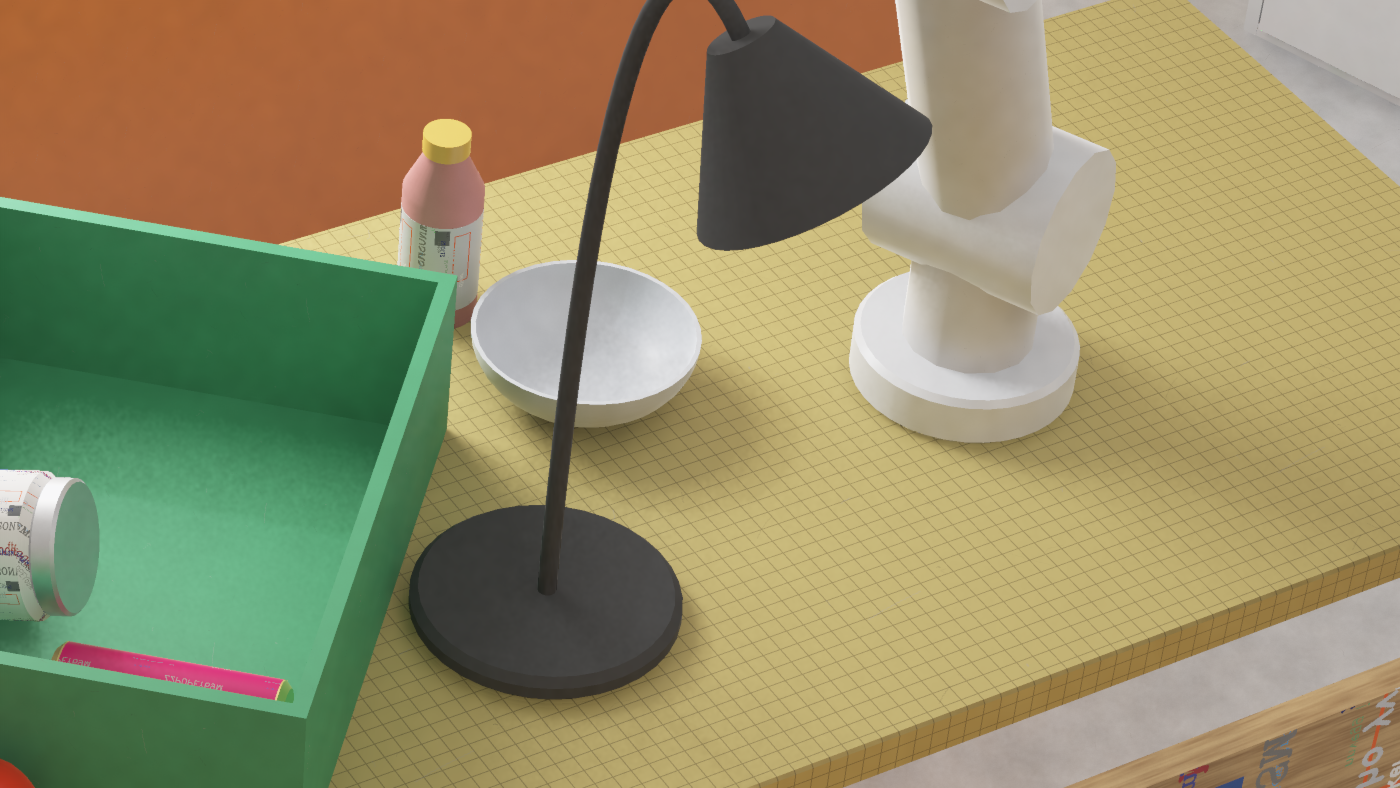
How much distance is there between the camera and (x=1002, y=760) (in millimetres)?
3838

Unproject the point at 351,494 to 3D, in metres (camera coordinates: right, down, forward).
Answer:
(-0.211, 0.061, 2.810)

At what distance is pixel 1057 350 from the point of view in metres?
2.928

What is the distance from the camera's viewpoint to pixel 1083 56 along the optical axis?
3.246 metres

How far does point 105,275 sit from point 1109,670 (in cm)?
65.3

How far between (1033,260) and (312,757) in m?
0.567

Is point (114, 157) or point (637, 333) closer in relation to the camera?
point (637, 333)

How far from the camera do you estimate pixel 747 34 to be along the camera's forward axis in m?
2.439

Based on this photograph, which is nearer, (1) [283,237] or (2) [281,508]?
(2) [281,508]

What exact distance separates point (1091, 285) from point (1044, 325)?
0.106 metres

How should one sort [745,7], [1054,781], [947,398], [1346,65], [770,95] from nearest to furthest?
1. [770,95]
2. [947,398]
3. [745,7]
4. [1054,781]
5. [1346,65]

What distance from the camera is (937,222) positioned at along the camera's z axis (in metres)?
2.829

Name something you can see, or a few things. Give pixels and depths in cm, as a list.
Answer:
- bottle [444, 212]: 288.6 cm
- bowl [619, 349]: 293.7 cm

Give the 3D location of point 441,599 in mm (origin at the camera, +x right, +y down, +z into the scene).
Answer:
(-151, 120, 2721)

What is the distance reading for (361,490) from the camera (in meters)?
2.814

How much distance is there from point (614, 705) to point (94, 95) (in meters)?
0.736

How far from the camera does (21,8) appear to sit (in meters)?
3.119

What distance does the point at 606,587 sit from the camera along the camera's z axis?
2742 mm
